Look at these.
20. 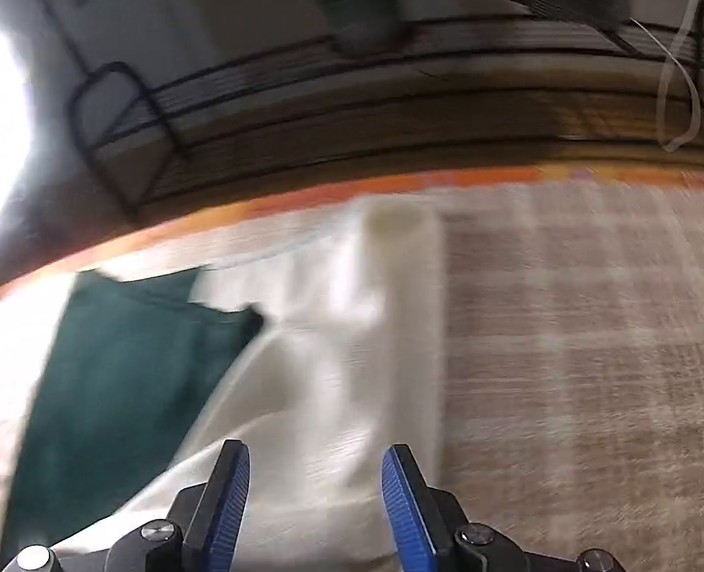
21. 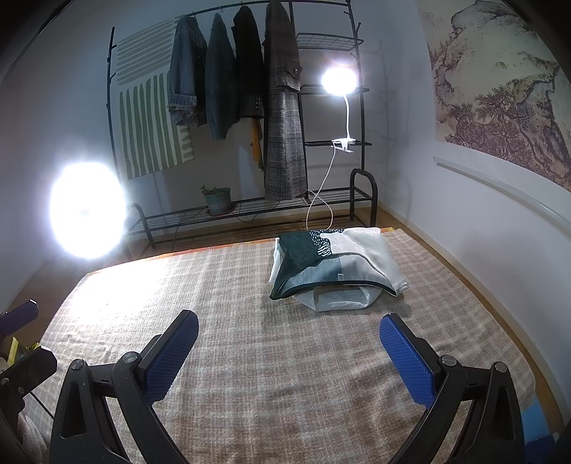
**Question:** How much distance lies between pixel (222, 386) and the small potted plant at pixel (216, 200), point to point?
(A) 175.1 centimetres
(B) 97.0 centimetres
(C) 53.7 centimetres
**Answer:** (B) 97.0 centimetres

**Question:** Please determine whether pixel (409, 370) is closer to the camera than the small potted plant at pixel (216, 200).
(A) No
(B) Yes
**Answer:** (B) Yes

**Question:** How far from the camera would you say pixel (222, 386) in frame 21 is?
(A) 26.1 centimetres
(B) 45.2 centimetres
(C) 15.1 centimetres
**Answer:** (A) 26.1 centimetres

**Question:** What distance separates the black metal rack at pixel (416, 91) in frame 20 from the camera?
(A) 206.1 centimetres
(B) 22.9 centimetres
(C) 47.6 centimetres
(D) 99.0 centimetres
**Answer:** (D) 99.0 centimetres

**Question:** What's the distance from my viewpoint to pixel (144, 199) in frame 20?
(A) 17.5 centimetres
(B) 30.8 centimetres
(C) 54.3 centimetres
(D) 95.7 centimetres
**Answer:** (D) 95.7 centimetres

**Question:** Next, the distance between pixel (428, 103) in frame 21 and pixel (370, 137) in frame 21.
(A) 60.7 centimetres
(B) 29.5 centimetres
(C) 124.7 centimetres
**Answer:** (A) 60.7 centimetres

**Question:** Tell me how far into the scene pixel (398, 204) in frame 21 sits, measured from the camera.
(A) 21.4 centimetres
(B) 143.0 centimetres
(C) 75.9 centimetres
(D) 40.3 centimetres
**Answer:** (B) 143.0 centimetres

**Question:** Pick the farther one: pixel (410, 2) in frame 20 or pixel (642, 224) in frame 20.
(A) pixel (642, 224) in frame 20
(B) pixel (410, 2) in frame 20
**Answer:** (B) pixel (410, 2) in frame 20

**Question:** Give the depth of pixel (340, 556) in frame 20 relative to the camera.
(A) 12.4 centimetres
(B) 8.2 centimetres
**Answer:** (A) 12.4 centimetres

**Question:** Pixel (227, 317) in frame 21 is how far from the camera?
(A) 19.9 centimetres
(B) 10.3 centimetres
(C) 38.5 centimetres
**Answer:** (C) 38.5 centimetres

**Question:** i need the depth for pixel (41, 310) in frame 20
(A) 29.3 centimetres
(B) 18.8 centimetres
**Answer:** (A) 29.3 centimetres

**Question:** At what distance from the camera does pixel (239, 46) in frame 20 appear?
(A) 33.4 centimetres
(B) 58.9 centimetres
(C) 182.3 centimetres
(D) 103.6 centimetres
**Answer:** (D) 103.6 centimetres

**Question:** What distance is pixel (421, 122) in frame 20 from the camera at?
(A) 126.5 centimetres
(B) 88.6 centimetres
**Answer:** (B) 88.6 centimetres

